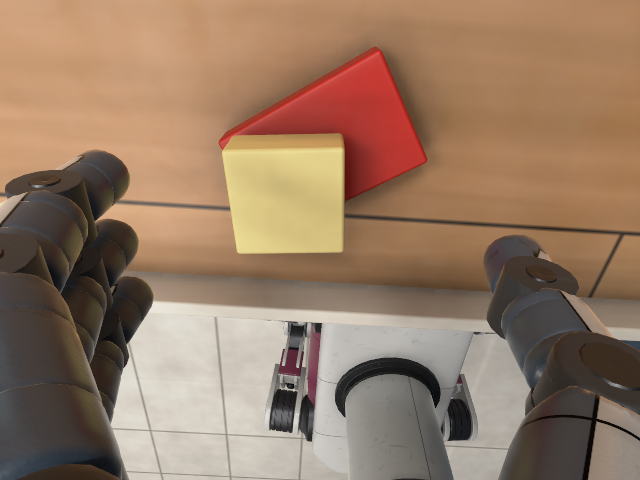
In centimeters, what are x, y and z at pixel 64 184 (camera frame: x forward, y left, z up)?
(9.5, 6.1, 1.3)

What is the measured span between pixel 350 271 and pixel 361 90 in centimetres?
11.7

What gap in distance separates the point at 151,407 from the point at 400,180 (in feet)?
5.804

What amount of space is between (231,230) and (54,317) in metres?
0.188

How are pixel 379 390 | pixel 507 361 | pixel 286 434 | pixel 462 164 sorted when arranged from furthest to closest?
pixel 286 434 > pixel 507 361 > pixel 379 390 > pixel 462 164

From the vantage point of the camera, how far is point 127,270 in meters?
0.263

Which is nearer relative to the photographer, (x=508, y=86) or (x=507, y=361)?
(x=508, y=86)

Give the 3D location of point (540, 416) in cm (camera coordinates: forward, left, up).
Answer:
(7.6, -4.2, -3.4)

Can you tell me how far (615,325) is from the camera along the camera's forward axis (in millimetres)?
246

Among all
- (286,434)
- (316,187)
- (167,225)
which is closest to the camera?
(316,187)

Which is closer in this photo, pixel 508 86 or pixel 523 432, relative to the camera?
pixel 523 432

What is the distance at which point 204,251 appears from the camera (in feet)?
0.836

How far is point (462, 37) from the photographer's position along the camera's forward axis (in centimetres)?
19.1

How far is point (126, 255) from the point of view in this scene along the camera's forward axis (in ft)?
0.409

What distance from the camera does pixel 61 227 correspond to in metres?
0.085

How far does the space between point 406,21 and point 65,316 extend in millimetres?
187

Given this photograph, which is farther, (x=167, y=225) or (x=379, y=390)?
(x=379, y=390)

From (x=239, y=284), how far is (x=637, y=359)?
0.210 m

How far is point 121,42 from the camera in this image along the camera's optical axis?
0.194m

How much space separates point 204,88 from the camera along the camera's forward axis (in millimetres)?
205

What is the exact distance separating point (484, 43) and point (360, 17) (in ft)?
0.200

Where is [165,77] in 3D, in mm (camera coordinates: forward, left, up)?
(202, 78, 82)

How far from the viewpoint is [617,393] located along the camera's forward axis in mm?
77
